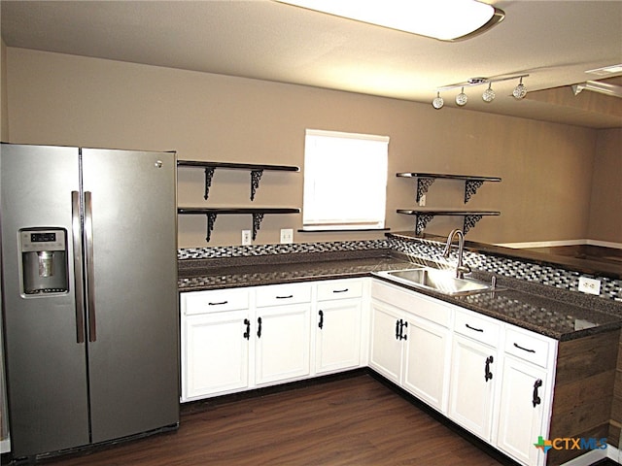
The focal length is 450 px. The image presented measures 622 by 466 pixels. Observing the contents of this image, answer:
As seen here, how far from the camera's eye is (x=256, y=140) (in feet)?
11.7

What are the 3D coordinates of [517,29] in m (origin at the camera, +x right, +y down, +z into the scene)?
(1.02, -1.00, 2.23)

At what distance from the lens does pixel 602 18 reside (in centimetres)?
205

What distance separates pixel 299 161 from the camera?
3.77 m

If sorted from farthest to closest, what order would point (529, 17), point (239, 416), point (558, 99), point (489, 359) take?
point (558, 99)
point (239, 416)
point (489, 359)
point (529, 17)

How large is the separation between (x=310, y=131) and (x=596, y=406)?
2708 millimetres

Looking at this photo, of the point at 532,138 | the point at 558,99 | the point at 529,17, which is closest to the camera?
the point at 529,17

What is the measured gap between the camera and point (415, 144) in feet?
14.2

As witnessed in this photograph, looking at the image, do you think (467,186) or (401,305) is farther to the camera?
(467,186)

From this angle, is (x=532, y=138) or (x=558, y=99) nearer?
(x=558, y=99)

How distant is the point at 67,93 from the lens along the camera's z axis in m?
2.94

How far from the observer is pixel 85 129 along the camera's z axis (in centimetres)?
301

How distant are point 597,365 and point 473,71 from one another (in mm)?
1966

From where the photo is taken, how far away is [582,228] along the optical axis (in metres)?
5.66

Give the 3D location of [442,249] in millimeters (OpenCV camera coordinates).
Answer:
(1065, 138, 3666)

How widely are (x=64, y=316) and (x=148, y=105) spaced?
155 centimetres

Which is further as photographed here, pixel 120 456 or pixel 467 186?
pixel 467 186

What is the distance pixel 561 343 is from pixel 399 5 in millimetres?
1695

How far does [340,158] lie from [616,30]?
7.15 ft

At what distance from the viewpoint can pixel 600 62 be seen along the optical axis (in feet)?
9.12

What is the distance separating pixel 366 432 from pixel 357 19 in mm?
2313

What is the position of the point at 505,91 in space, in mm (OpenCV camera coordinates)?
(1587, -1152, 3693)

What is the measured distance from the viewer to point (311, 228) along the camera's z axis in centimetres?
388
